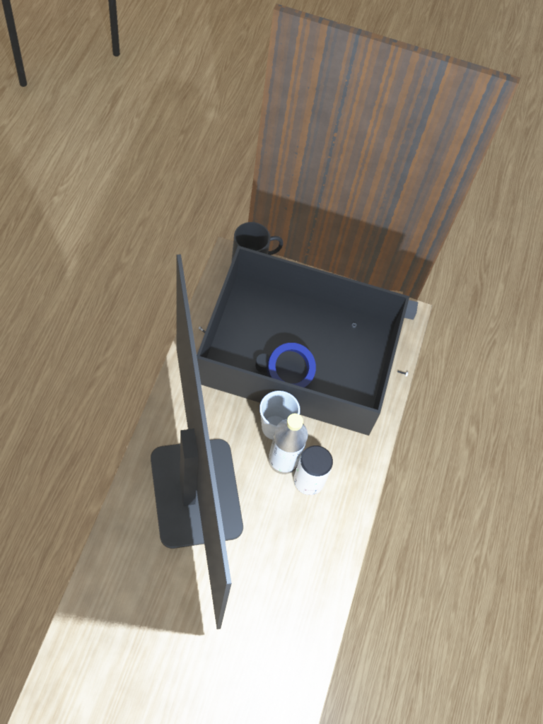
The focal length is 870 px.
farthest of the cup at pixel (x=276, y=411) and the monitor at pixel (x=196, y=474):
the cup
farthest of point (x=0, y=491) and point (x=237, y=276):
point (x=0, y=491)
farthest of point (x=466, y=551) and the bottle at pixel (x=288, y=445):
point (x=466, y=551)
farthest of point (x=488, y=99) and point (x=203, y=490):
point (x=488, y=99)
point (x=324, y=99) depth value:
211cm
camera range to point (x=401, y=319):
191cm
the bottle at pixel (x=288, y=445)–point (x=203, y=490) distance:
25cm
